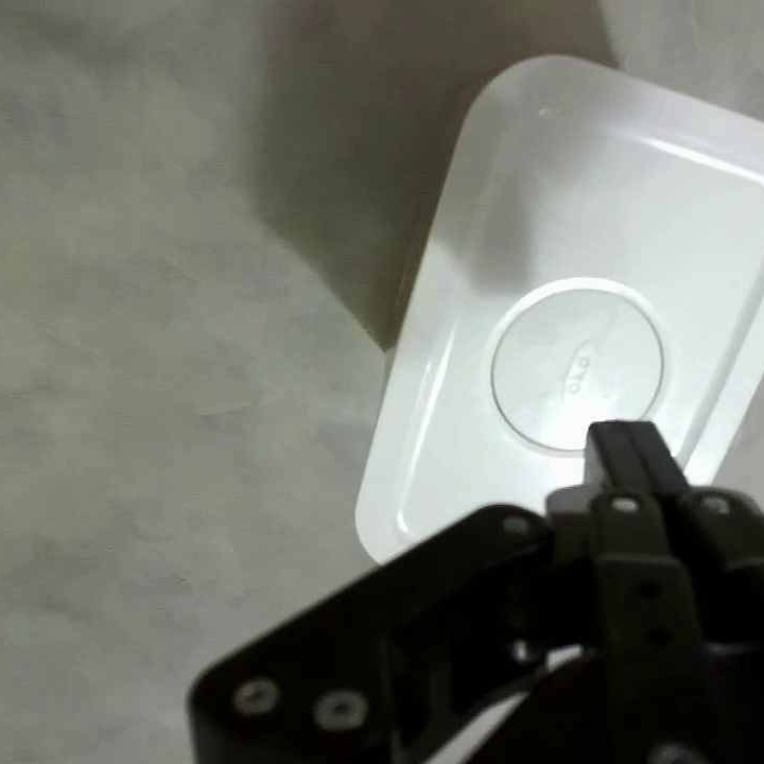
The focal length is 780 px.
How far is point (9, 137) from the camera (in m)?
0.337
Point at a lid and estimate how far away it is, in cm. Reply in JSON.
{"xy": [658, 233], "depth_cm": 20.9}
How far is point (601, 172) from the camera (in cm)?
20.1
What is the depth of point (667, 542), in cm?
11.7
